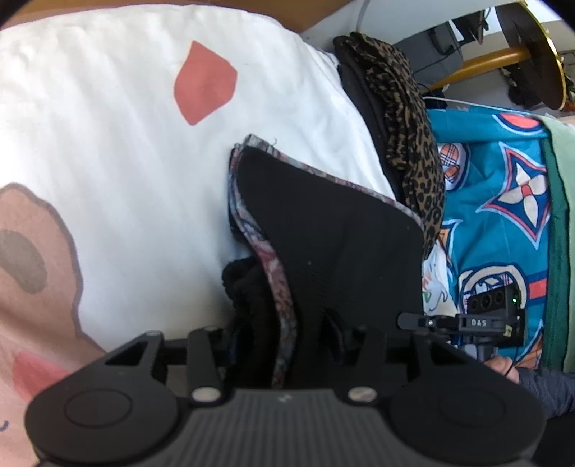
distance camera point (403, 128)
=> 10.5 in
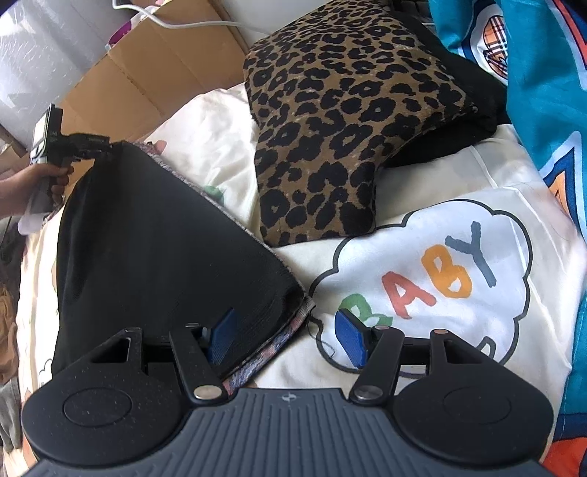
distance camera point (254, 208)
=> 9.7 in
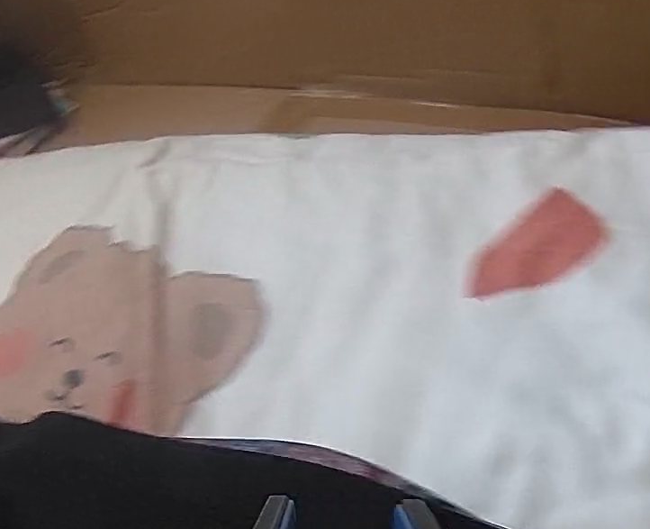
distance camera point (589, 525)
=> 8.0 in
